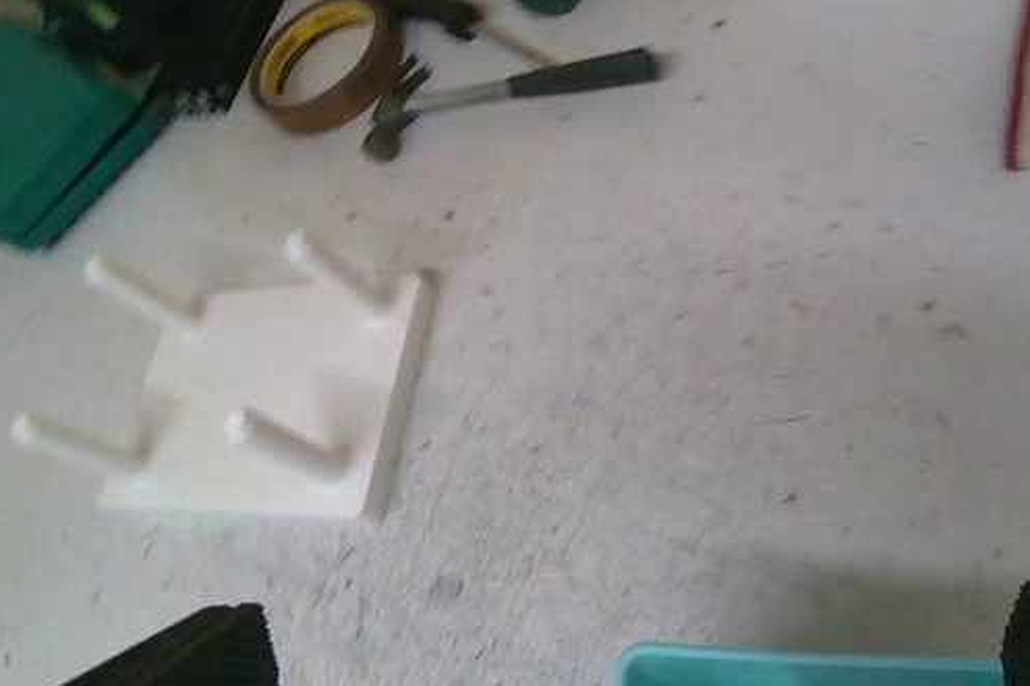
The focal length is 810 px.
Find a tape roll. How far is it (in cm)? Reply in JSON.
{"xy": [357, 92], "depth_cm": 46.3}
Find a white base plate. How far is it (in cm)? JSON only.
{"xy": [297, 355], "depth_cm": 39.9}
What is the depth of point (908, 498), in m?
0.276
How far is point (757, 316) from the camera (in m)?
0.326
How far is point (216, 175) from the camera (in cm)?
49.1
